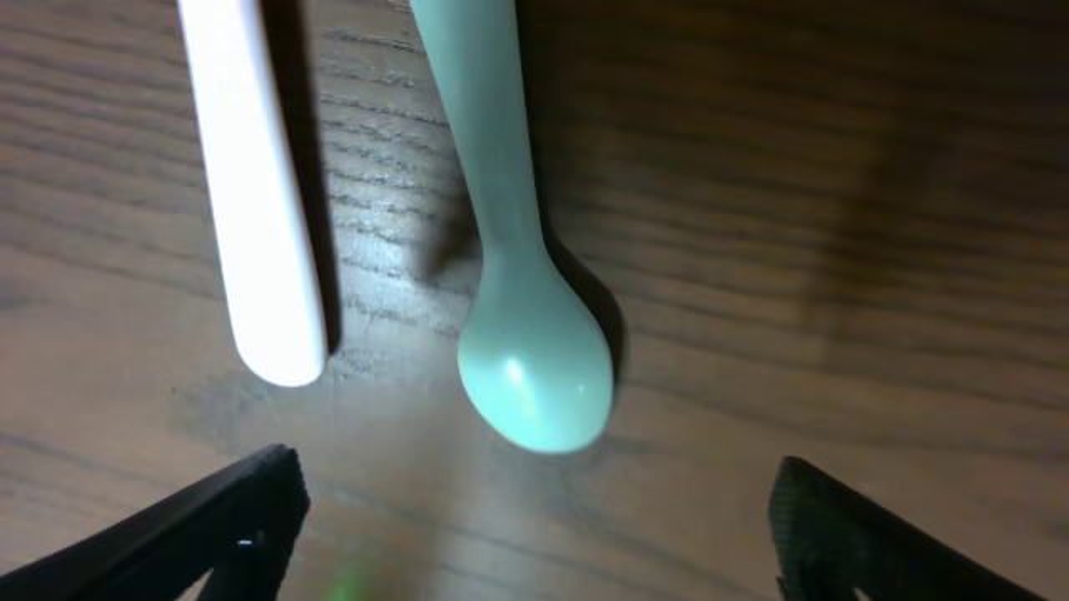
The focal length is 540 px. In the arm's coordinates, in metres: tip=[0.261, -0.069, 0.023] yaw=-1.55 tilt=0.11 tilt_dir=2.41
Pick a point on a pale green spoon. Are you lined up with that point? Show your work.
Pale green spoon: pixel (537, 366)
Spot straight below the gripper: (539, 393)
Error right in the image: about 0.000 m
Error up in the image: about 0.007 m
Image right, in the arm's axes = (cos(yaw), sin(yaw)) = (cos(-1.55), sin(-1.55)) = (0.021, -1.000)
Image up, in the arm's axes = (-sin(yaw), cos(yaw)) = (1.000, 0.021)
Move = error right * image right + error up * image up = 0.000 * (0.021, -1.000) + 0.007 * (1.000, 0.021) = (0.007, 0.000) m
Target = tip + move = (0.261, -0.069) + (0.007, 0.000) = (0.268, -0.069) m
Distance to move = sqrt(0.007^2 + 0.000^2) = 0.007 m
Lined up (within 0.02 m)? 0.007 < 0.02, so yes
